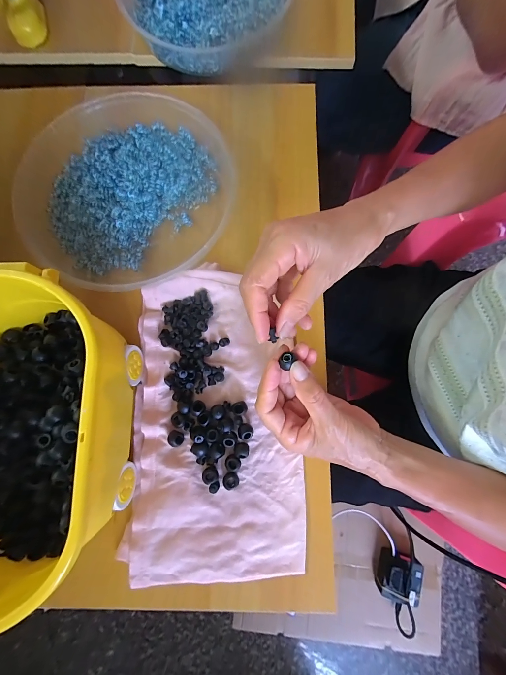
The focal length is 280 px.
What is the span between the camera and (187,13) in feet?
1.176

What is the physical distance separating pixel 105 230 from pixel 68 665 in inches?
45.05

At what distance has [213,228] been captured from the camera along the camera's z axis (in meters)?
0.330

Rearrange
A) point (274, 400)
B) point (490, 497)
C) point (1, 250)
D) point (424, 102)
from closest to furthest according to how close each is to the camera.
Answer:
1. point (274, 400)
2. point (490, 497)
3. point (1, 250)
4. point (424, 102)

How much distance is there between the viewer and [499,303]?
0.259 meters

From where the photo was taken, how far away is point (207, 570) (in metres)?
0.249

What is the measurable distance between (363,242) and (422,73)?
0.482 m

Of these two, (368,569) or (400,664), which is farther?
(400,664)

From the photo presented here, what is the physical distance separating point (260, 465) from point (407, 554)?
535mm

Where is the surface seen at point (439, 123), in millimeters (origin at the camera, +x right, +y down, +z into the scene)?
(319, -365, 481)

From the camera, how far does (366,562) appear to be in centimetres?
57.2

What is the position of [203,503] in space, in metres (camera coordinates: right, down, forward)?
(-0.048, 0.161, 0.262)

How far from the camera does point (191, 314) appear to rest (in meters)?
0.290

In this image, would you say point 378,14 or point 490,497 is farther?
point 378,14

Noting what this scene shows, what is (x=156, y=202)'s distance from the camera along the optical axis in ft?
1.063

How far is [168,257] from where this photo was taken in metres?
0.323

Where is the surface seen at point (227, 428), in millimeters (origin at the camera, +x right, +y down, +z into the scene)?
(-26, 90, 271)

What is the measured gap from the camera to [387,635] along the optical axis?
1.794ft

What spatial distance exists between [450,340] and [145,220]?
14.72 inches

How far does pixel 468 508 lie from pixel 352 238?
0.896 ft

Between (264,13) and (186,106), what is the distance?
0.175 meters

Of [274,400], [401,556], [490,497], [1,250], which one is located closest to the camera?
[274,400]

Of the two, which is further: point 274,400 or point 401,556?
point 401,556
